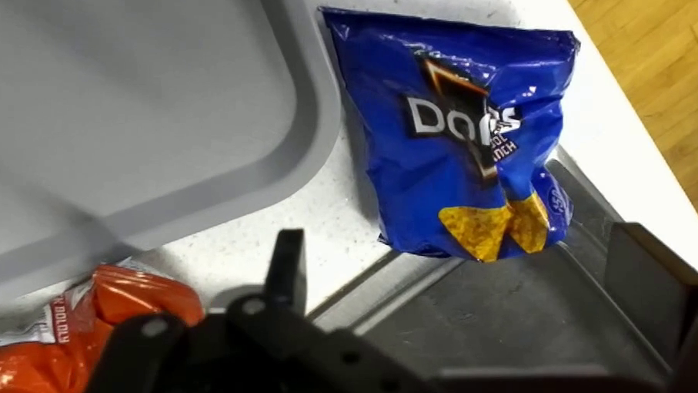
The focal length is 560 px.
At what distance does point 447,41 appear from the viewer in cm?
23.2

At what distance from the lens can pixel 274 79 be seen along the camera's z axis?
271 millimetres

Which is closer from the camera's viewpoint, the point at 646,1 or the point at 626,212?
the point at 626,212

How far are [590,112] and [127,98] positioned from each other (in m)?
0.246

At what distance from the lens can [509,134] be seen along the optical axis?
0.250 metres

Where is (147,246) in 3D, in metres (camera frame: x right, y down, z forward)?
(-0.105, 0.026, 0.295)

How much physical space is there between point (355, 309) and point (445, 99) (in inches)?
7.19

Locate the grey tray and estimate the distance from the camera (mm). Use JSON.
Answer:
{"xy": [84, 68], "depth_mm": 253}

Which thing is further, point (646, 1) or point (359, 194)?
point (646, 1)

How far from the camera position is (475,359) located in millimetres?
428

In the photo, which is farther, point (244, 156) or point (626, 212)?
point (626, 212)

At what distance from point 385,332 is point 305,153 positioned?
0.166 m

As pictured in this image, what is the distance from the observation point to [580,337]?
1.419ft

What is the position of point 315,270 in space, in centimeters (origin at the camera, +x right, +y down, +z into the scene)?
(-2.1, 4.5, 34.8)

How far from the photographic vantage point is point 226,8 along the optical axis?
248 mm

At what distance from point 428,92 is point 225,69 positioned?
97mm

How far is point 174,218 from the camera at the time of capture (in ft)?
0.956

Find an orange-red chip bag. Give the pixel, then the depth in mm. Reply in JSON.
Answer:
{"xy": [54, 356], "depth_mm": 299}

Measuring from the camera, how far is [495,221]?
26.9 cm
